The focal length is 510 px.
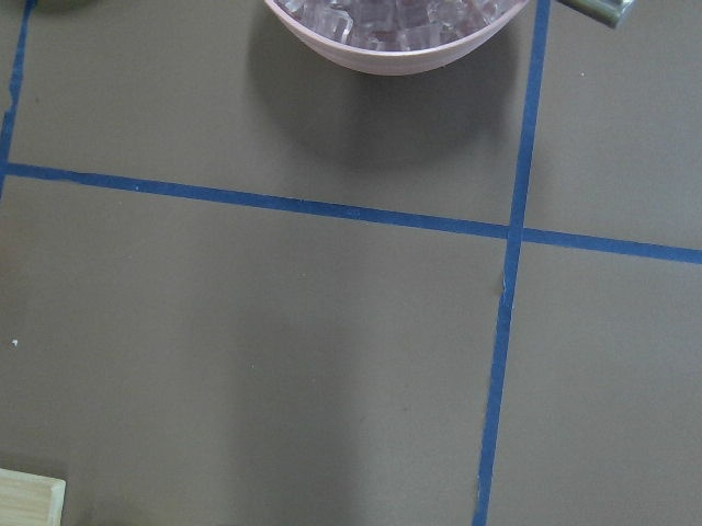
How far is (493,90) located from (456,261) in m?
0.131

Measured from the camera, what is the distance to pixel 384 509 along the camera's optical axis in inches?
14.38

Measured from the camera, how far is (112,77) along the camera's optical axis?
1.296 ft

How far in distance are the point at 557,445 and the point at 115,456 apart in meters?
0.323

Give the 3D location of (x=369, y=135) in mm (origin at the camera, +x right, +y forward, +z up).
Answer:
(13, 382, 95)

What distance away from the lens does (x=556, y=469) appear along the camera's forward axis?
0.361 meters

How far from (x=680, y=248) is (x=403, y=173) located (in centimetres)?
20.7

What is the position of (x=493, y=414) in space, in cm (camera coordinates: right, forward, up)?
(10.1, 36.5, -11.1)

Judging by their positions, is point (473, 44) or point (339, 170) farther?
point (339, 170)

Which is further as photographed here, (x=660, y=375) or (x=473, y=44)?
(x=660, y=375)

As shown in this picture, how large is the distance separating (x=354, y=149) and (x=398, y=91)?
0.055m

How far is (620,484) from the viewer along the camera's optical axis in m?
0.358

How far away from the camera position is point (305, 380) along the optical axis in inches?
14.71

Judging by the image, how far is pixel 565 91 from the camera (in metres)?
0.376

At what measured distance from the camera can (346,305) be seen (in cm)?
37.5

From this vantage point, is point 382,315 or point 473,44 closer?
point 473,44

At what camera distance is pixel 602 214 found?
0.370 metres

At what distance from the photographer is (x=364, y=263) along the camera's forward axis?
376 mm

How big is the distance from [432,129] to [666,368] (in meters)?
0.241

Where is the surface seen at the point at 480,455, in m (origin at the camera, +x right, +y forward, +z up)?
(0.092, 0.364, -0.139)

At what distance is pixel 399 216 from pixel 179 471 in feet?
0.819
